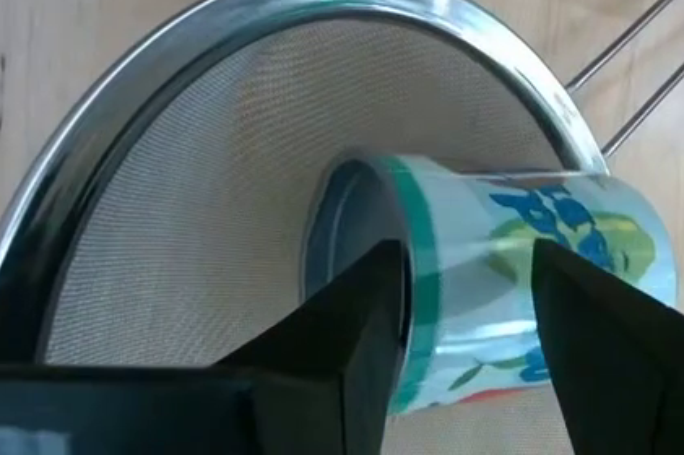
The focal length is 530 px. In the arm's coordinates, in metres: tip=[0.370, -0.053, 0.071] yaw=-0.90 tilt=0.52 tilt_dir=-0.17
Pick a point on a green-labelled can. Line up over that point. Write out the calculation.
Green-labelled can: pixel (517, 268)
Going straight down, the gripper lands at: (464, 260)
Error right in the picture: about 0.010 m
Error up in the picture: about -0.002 m
Picture right, in the arm's axes = (cos(yaw), sin(yaw)) = (cos(-0.90), sin(-0.90)) = (0.622, -0.783)
Picture up, in the arm's axes = (-sin(yaw), cos(yaw)) = (0.783, 0.622)
Move = error right * picture right + error up * picture up = 0.010 * (0.622, -0.783) + (-0.002) * (0.783, 0.622) = (0.005, -0.009) m
New position = tip + move = (0.370, -0.053) + (0.005, -0.009) = (0.375, -0.062) m
Distance to move = sqrt(0.005^2 + (-0.009)^2) = 0.010 m
Lined up already (within 0.02 m)? 0.010 < 0.02, so yes
